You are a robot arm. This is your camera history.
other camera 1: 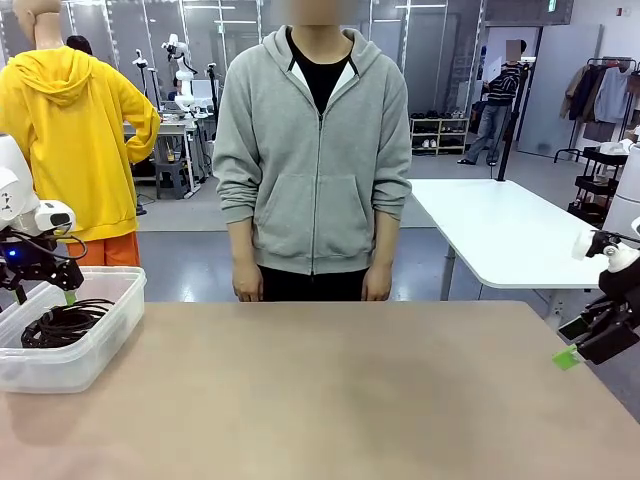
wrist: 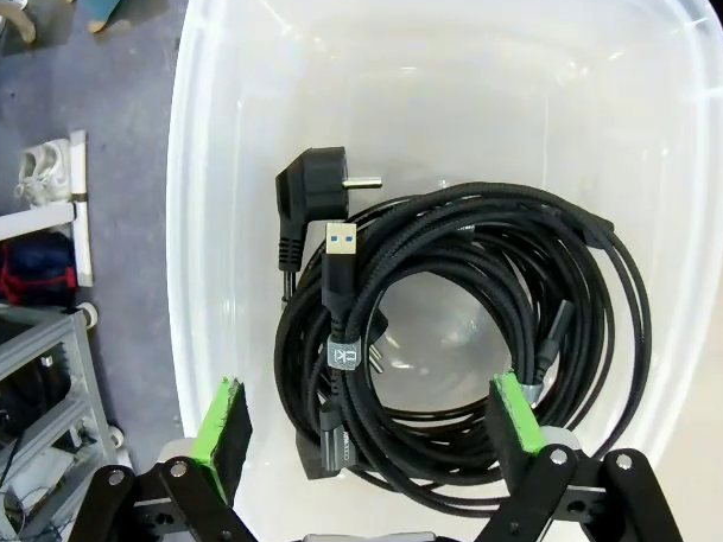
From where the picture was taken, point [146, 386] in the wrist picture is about 132.0 cm away.
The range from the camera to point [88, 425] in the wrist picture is 122.6 cm.
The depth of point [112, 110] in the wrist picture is 111.2 cm.
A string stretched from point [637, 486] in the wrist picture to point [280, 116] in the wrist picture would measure 21.5 cm.
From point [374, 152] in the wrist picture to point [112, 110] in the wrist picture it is 125.1 cm.
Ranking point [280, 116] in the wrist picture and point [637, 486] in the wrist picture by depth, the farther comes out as point [280, 116] in the wrist picture.
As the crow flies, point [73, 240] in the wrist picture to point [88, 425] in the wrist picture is 64.1 cm.
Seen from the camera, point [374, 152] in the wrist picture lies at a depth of 23.4 cm.
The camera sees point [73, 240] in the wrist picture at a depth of 118.9 cm.
